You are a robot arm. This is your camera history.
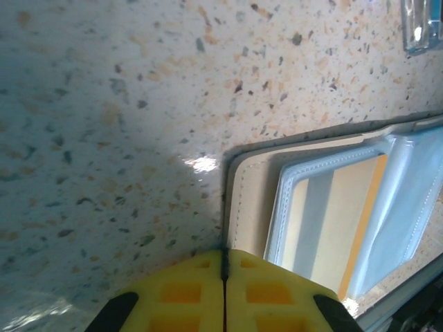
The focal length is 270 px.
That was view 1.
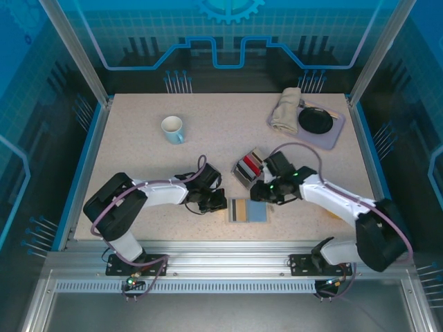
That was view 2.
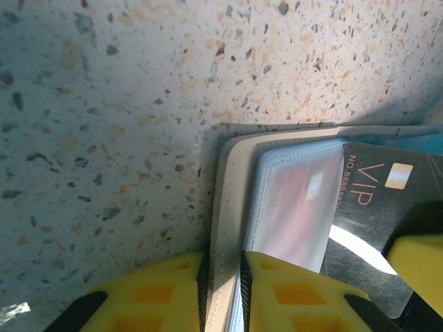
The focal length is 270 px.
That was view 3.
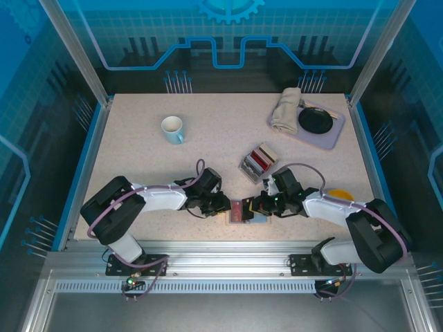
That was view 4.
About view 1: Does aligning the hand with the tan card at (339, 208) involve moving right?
Yep

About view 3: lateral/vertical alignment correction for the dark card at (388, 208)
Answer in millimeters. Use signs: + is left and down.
[-70, -4]

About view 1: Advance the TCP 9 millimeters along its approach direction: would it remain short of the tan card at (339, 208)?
Yep

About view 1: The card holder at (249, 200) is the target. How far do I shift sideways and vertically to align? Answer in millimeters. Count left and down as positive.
[-7, -24]

